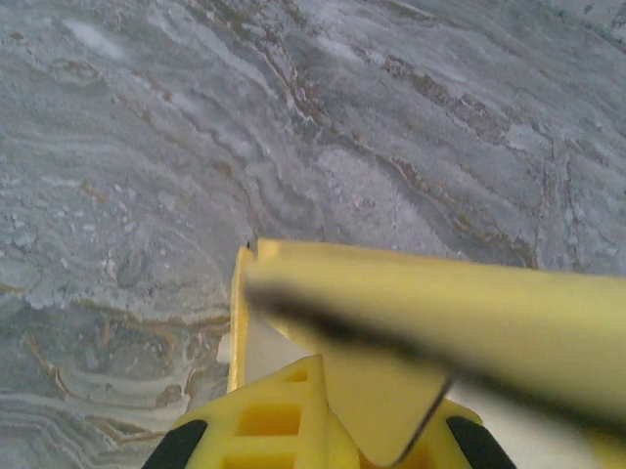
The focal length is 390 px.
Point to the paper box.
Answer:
(469,322)

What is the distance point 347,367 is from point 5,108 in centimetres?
19.1

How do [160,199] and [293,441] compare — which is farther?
[160,199]

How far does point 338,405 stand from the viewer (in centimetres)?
6.7

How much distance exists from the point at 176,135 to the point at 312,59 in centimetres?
11.8

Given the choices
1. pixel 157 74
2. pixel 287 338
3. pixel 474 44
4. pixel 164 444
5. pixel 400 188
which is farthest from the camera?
pixel 474 44

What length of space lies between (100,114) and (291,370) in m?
0.170

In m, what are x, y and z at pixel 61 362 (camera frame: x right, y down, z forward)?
(-0.094, 0.047, 0.140)

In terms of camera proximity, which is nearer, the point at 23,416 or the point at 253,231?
the point at 23,416

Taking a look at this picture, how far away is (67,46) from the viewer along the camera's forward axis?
0.196 m

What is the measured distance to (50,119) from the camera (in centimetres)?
17.6

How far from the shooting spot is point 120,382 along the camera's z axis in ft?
0.472

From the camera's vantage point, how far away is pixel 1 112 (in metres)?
0.169

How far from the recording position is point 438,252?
0.759ft

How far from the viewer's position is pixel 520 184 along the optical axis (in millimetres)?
292

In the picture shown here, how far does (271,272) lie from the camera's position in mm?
185

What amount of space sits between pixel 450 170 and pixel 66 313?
0.778 feet

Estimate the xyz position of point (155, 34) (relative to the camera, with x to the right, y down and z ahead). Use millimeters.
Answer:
(-94, -116, 220)
